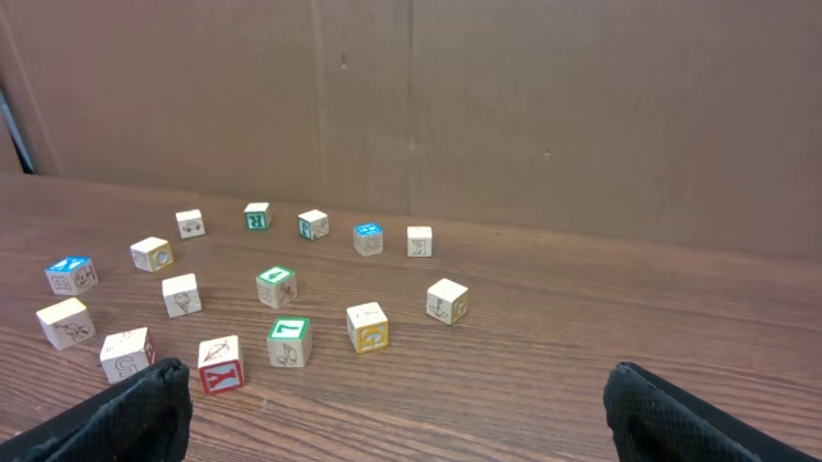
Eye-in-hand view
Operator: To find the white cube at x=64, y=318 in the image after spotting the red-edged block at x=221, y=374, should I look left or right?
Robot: left
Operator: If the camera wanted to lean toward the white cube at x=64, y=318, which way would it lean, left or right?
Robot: left
